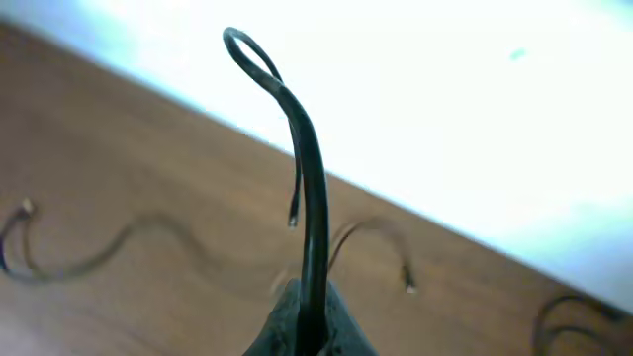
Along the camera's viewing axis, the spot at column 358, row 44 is 378 mm out.
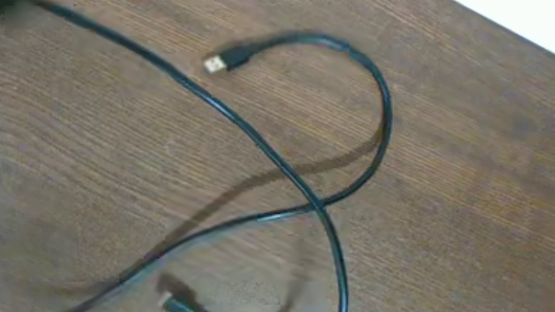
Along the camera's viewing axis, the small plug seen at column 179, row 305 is 321 mm out.
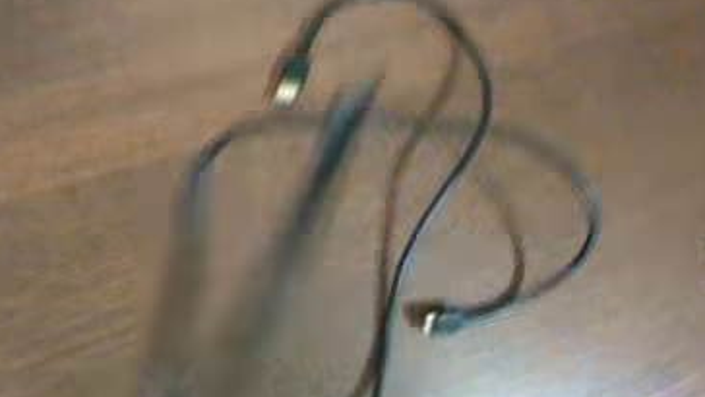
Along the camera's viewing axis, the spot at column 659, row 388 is 453 mm out.
